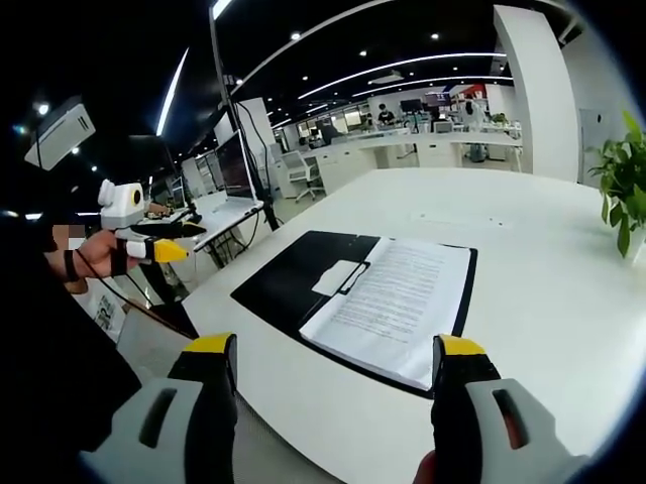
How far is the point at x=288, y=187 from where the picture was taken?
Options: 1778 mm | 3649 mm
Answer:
3649 mm
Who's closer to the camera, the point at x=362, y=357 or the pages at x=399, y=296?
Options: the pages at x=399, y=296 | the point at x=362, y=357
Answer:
the point at x=362, y=357
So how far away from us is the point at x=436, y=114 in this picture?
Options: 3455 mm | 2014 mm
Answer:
3455 mm
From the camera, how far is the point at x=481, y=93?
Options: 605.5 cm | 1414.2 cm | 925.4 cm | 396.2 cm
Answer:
396.2 cm
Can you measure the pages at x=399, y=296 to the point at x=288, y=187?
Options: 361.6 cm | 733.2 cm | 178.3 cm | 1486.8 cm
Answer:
361.6 cm
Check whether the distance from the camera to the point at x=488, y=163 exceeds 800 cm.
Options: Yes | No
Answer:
No
